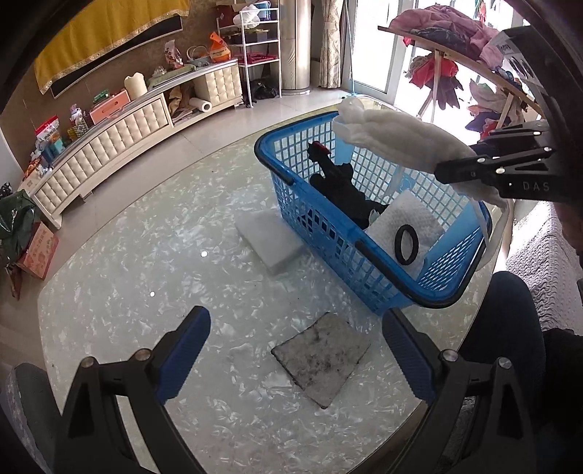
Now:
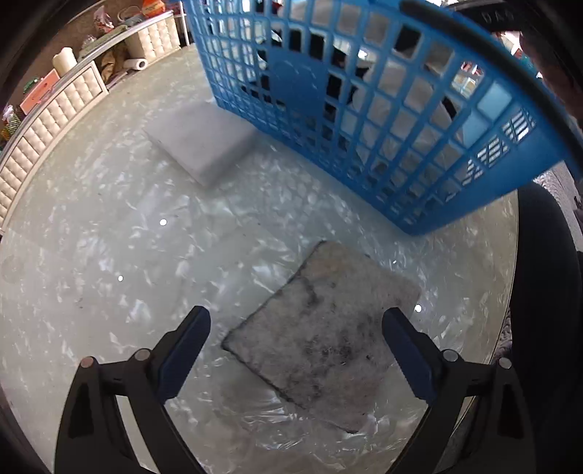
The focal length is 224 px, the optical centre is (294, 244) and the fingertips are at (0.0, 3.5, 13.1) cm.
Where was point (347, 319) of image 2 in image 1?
[331, 350]
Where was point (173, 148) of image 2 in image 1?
[254, 244]
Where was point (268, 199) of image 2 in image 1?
[305, 285]
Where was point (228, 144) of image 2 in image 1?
[287, 253]
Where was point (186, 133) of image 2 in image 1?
[263, 238]
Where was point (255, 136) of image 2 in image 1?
[302, 248]
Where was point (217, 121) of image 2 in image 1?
[282, 234]
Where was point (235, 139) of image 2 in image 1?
[291, 250]
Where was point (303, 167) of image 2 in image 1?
[326, 269]
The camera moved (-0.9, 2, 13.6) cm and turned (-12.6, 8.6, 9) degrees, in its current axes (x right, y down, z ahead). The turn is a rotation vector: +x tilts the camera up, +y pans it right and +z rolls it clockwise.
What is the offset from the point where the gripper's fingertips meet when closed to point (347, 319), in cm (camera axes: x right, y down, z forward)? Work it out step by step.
Same point in image 1: (331, 350)
Lens distortion: too large to triangulate
Estimated depth ≈ 11.5 cm
Right of the camera ≈ 2.9 cm
Down from the camera ≈ 4.1 cm
From the fingertips = (right, down, depth) - fingertips = (2.9, 4.1, 11.5) - (0.0, 3.5, 13.1) = (2.9, 0.6, -1.6) cm
If I closed now, would that point be between the fingertips? maybe
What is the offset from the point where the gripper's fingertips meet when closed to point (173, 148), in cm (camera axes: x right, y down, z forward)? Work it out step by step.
Same point in image 1: (254, 244)
Lens distortion: too large to triangulate
Estimated depth ≈ 13.9 cm
Right of the camera ≈ -9.1 cm
Down from the camera ≈ -7.2 cm
From the fingertips = (right, down, depth) - fingertips = (-9.1, -7.2, 13.9) - (0.0, 3.5, 13.1) = (-9.1, -10.7, 0.8) cm
If I closed now, would that point be between the fingertips? no
